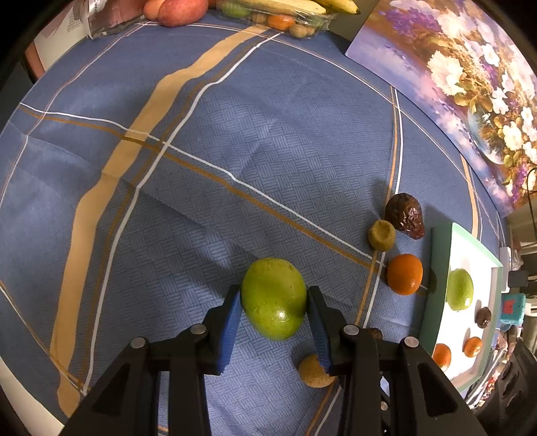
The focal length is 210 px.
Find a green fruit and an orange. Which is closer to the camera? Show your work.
Green fruit: at (273, 289), depth ≈ 9.9 cm
Orange: at (405, 270), depth ≈ 13.3 cm
Compare the depths: 9.9 < 13.3
Closer: green fruit
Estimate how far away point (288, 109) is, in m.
0.155
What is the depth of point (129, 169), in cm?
11.8
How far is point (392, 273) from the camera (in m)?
0.142
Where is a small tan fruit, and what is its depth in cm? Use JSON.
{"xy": [312, 373], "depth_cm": 11.1}
